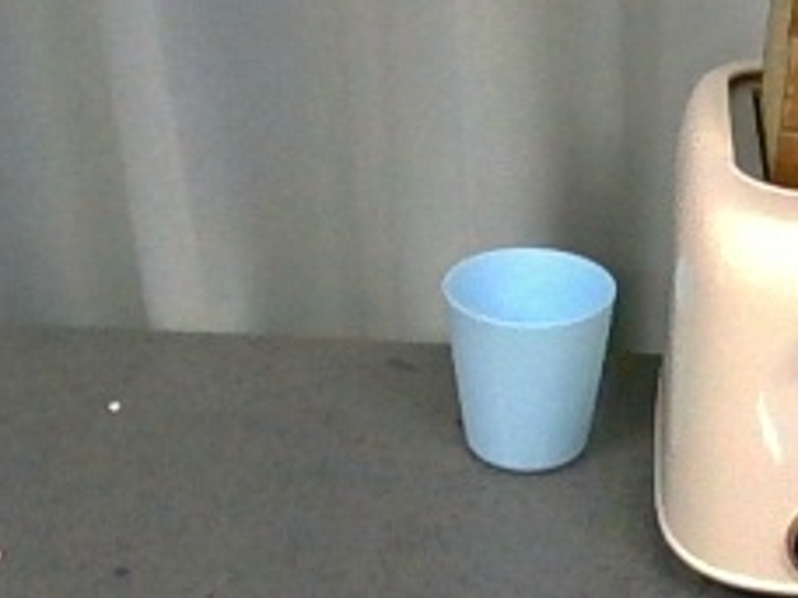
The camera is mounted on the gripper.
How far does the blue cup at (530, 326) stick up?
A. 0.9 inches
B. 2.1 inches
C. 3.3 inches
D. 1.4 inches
C.
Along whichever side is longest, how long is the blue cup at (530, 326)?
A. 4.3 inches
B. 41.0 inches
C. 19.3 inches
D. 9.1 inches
A.
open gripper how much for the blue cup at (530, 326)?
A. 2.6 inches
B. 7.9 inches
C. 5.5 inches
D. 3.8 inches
A.
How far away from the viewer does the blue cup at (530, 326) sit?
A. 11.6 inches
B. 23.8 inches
B.
